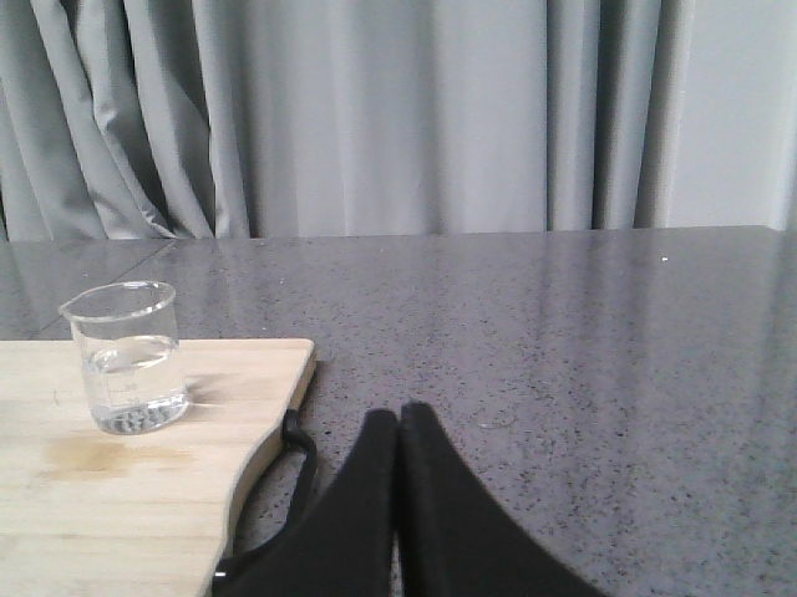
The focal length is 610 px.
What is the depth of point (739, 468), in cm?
28.2
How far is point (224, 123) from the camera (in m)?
0.67
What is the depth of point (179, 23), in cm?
64.9
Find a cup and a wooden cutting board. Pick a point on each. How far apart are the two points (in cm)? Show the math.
Cup: pixel (122, 322), depth ≈ 27.5 cm
Wooden cutting board: pixel (108, 515), depth ≈ 23.6 cm
Difference across the image ≈ 7.3 cm
Depth difference = 27.5 − 23.6 = 3.9 cm
Distance = √(difference across the image² + depth difference²) = √(7.3² + 3.9²) = 8.3 cm
